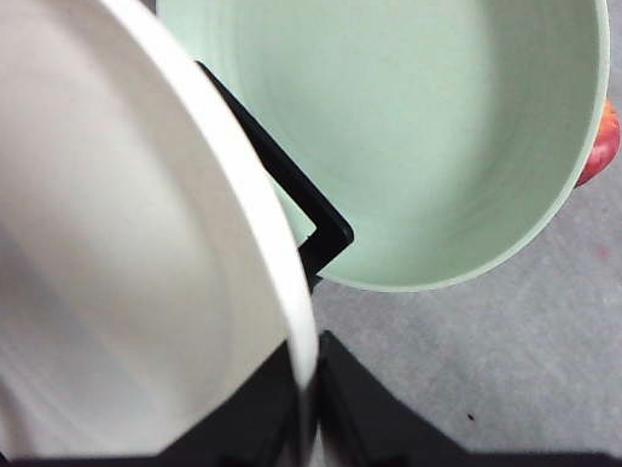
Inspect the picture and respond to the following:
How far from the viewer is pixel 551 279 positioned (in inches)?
13.76

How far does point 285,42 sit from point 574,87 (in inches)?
4.54

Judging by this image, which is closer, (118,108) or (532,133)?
(118,108)

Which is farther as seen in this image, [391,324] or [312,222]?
[391,324]

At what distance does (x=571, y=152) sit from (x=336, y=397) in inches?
5.54

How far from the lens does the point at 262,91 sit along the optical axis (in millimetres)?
250

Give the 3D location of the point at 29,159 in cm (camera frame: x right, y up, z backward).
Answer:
(-7.4, 1.9, -14.5)

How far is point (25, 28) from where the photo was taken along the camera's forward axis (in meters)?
0.128

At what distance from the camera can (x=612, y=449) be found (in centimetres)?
32.1

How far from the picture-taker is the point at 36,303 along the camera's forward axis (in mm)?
167

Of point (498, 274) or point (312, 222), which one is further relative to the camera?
point (498, 274)

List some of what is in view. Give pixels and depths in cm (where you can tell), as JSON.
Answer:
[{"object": "green plate", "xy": [423, 105], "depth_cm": 22.1}, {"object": "apple", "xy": [599, 147]}]

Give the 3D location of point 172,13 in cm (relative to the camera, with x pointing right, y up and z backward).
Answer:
(-6.1, 9.7, -24.3)

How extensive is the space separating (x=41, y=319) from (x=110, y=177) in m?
0.062

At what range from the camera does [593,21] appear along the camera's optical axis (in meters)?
0.175

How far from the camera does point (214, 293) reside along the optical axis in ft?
0.439

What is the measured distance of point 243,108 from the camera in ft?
0.821

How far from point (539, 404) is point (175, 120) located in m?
0.284
